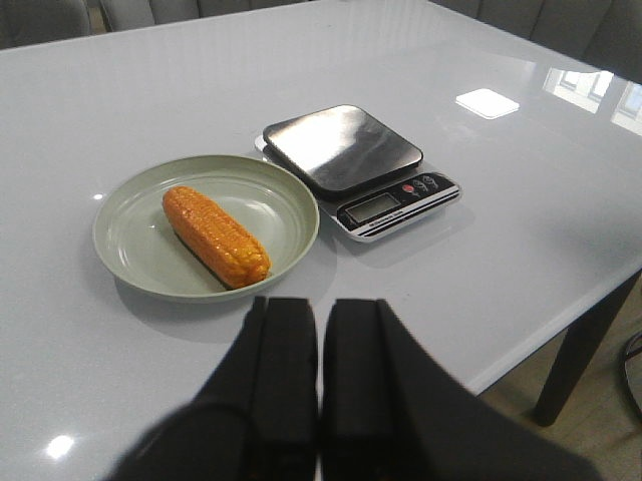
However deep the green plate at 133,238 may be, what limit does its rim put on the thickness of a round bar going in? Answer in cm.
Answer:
18.8 centimetres
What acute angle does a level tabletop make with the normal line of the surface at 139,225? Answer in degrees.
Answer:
76 deg
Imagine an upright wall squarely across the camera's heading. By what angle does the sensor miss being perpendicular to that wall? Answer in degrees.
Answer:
47 deg
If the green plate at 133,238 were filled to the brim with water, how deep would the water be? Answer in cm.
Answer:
2.3 centimetres
